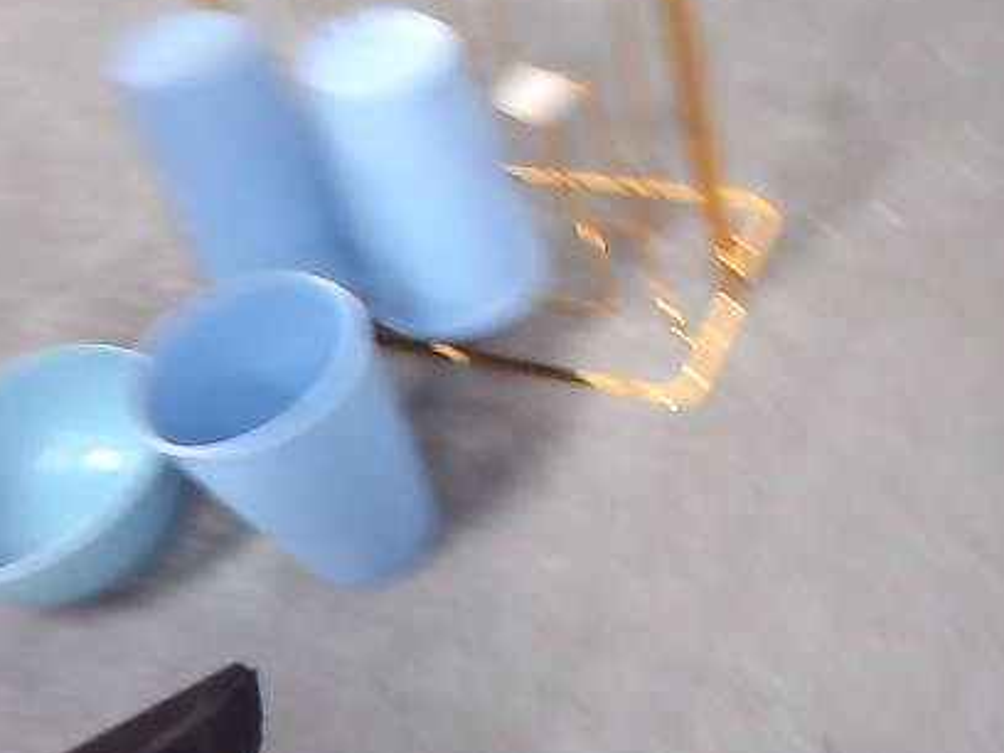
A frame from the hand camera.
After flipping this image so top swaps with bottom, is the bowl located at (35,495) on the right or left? left
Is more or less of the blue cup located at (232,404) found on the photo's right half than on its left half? less
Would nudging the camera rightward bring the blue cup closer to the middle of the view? no
